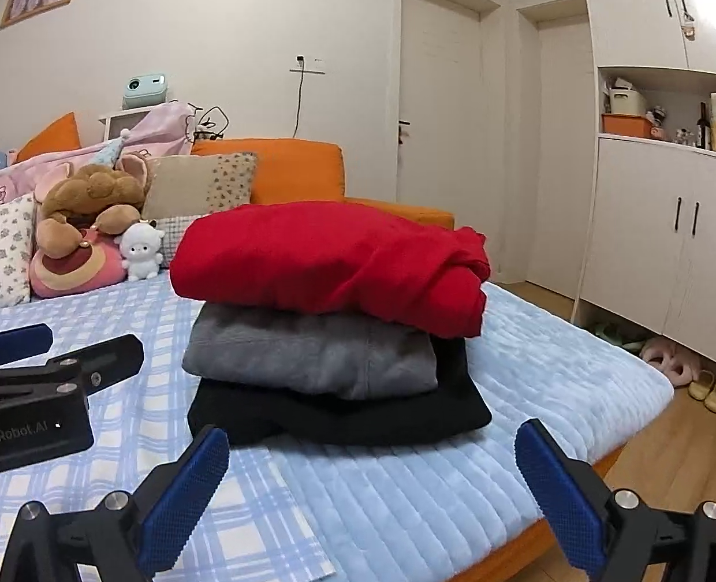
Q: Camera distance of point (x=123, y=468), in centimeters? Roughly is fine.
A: about 23 centimeters
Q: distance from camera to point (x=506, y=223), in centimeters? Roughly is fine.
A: about 212 centimeters
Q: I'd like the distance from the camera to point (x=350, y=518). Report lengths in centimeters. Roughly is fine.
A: about 21 centimeters
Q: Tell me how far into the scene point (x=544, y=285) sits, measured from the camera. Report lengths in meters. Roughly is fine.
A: about 2.21 meters
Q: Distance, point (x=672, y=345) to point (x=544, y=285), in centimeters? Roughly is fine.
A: about 118 centimeters
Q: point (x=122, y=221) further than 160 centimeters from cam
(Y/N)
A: N
